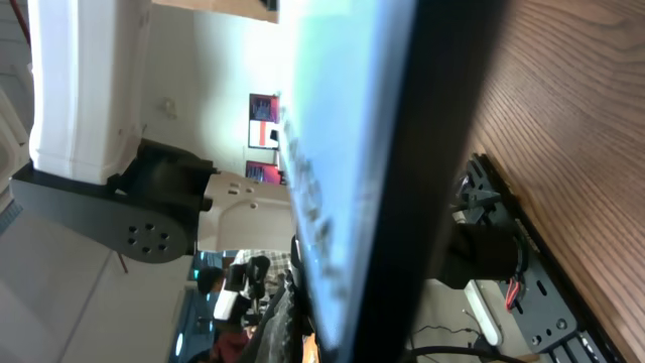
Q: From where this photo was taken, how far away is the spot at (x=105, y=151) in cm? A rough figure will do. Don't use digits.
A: Twenty-three centimetres
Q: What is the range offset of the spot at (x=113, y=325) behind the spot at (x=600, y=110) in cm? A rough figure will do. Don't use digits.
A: Three hundred thirty-two centimetres
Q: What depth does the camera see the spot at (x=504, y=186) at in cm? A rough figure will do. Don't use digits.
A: Forty-one centimetres
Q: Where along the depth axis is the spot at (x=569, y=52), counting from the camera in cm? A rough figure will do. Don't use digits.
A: Thirty-four centimetres
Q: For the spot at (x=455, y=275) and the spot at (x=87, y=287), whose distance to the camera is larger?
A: The spot at (x=87, y=287)
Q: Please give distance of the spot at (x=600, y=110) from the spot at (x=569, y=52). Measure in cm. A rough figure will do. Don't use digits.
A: Eight centimetres
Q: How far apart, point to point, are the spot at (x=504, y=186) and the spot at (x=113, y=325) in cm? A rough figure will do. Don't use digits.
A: Four hundred forty centimetres
